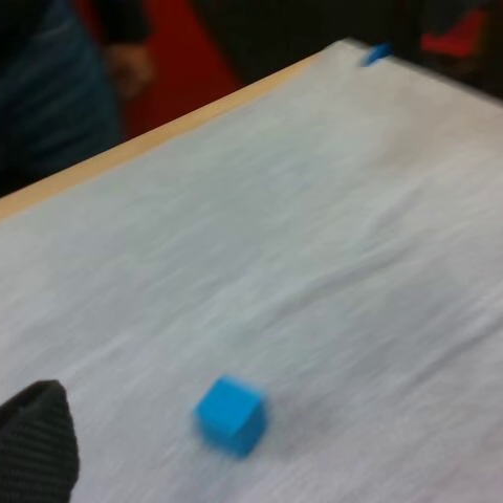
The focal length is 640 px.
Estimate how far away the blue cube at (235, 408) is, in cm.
45.7
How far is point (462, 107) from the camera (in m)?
0.754
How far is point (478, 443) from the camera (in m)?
0.431
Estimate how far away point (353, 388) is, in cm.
47.9
